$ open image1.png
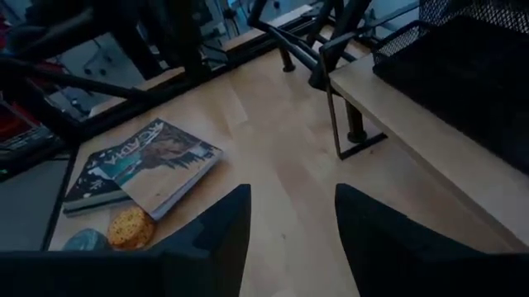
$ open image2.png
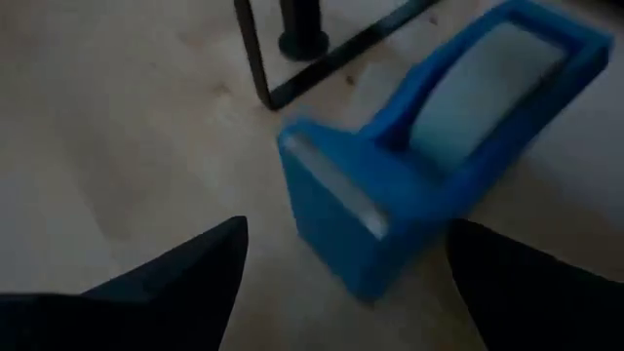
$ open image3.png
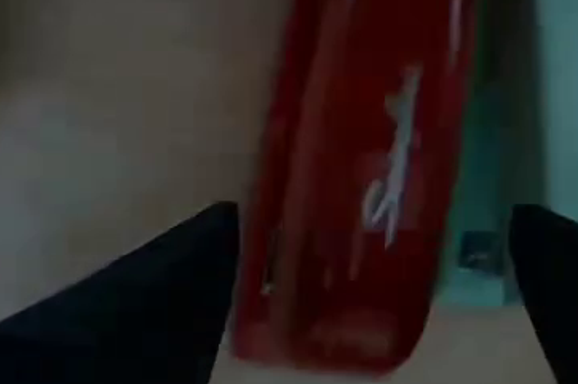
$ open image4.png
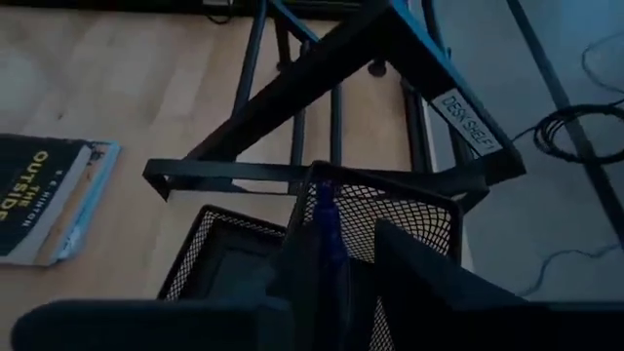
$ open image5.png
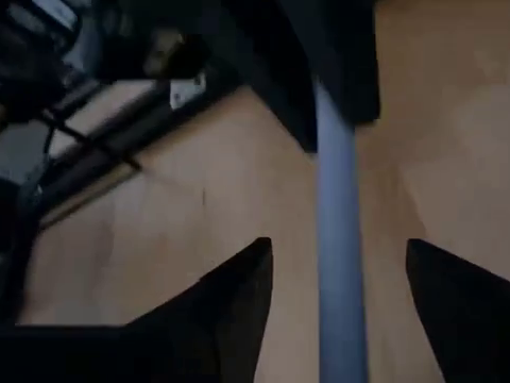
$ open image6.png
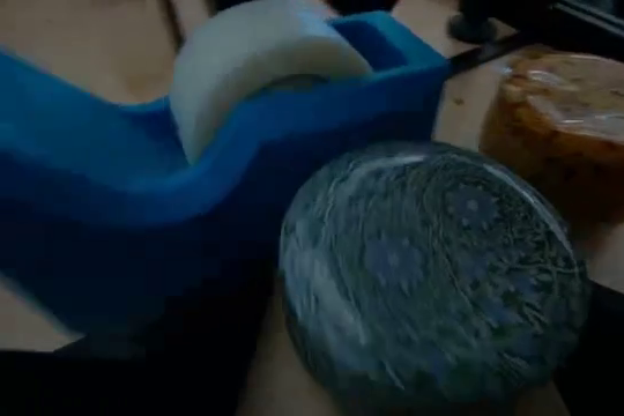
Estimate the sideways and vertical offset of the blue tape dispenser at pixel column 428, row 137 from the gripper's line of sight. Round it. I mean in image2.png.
Needs 0.02 meters to the right and 0.03 meters up to point at the blue tape dispenser at pixel column 428, row 137.
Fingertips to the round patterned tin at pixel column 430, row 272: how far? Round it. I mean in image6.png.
0.05 meters.
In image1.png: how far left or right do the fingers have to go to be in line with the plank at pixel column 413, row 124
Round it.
About 0.11 meters to the right, I think.
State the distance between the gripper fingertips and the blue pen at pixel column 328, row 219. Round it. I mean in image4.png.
About 0.01 meters straight-line.
